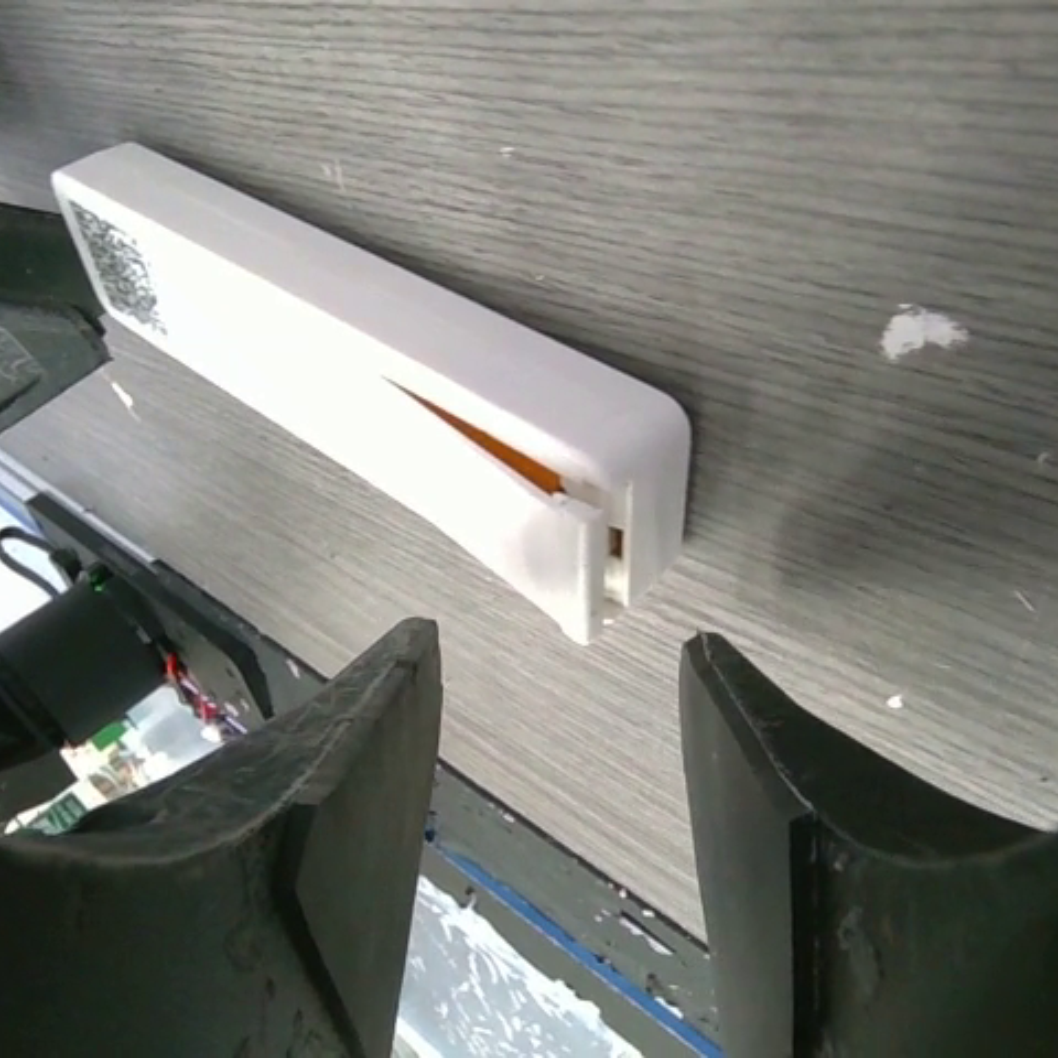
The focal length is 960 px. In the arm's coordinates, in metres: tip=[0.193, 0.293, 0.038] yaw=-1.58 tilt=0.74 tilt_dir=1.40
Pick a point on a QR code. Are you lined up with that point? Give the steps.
QR code: pixel (115, 254)
Spot straight below the gripper: (569, 631)
Offset right in the image ~ -0.124 m
Offset up in the image ~ 0.021 m
Image right, in the arm's axes = (cos(yaw), sin(yaw)) = (cos(-1.58), sin(-1.58)) = (-0.009, -1.000)
Image up, in the arm's axes = (-sin(yaw), cos(yaw)) = (1.000, -0.009)
Move = offset right * image right + offset up * image up = -0.124 * (-0.009, -1.000) + 0.021 * (1.000, -0.009) = (0.022, 0.124) m
Target = tip + move = (0.193, 0.293) + (0.022, 0.124) = (0.215, 0.417) m
Length of the move = sqrt(0.022**2 + 0.124**2) = 0.126 m
Lined up (within 0.02 m)? 0.126 >= 0.02, so no
